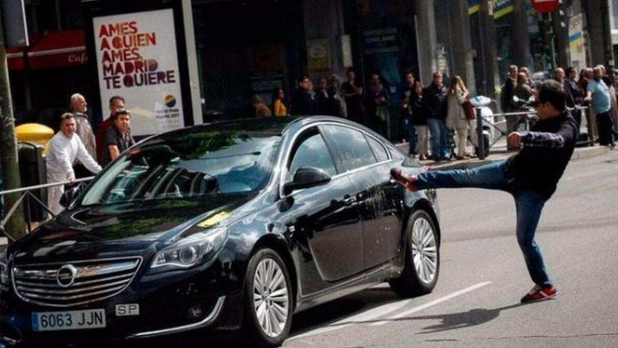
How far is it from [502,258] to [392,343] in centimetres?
470

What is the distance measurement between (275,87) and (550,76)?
20.7ft

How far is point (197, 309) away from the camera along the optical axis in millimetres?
9023

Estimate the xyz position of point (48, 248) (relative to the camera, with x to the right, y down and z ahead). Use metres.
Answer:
(-1.72, 0.49, 9.43)

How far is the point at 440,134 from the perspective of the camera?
28.7 m

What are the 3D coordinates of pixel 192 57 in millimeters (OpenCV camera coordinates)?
(-1686, -1686, 20641)

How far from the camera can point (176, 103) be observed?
20.7 metres

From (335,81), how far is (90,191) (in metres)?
18.5

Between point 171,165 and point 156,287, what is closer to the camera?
point 156,287

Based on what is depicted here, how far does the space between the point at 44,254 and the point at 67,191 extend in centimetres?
195

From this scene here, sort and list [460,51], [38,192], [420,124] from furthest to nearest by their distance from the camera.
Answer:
[460,51], [420,124], [38,192]

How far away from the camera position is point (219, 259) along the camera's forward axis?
30.0 feet

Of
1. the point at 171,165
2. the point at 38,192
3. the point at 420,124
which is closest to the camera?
the point at 171,165

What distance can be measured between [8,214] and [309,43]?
61.1 feet

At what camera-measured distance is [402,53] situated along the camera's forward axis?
33.3 metres

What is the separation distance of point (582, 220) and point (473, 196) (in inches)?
231

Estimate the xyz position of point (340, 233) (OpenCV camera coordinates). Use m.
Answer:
(0.23, 0.44, 10.60)

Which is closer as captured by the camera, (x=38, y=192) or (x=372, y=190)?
(x=372, y=190)

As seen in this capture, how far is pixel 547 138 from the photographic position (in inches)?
420

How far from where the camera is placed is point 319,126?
36.9 feet

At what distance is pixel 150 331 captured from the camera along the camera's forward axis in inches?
353

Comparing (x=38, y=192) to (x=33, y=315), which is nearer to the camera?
(x=33, y=315)

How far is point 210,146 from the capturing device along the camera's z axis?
1076cm
